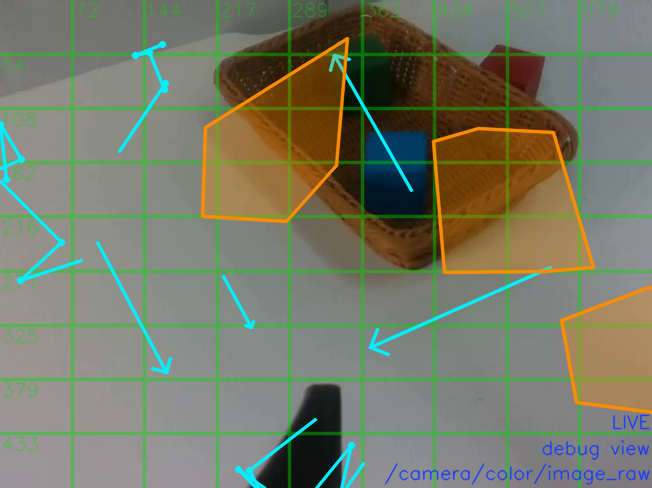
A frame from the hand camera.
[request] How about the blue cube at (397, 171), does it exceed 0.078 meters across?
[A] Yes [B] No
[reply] B
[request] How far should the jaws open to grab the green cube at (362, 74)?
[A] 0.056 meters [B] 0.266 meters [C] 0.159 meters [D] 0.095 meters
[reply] A
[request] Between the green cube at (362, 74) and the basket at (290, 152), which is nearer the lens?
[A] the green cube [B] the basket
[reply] B
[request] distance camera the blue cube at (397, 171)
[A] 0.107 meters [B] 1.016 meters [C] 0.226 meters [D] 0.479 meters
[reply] D
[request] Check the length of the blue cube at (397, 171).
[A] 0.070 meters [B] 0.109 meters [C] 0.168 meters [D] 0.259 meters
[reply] A
